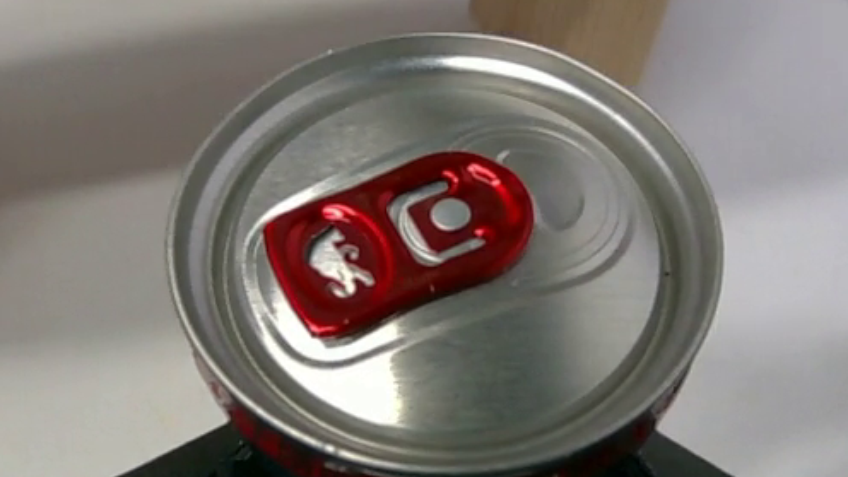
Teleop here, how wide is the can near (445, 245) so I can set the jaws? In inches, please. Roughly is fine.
Around 3 inches.
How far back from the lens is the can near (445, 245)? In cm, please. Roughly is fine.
Around 8 centimetres.
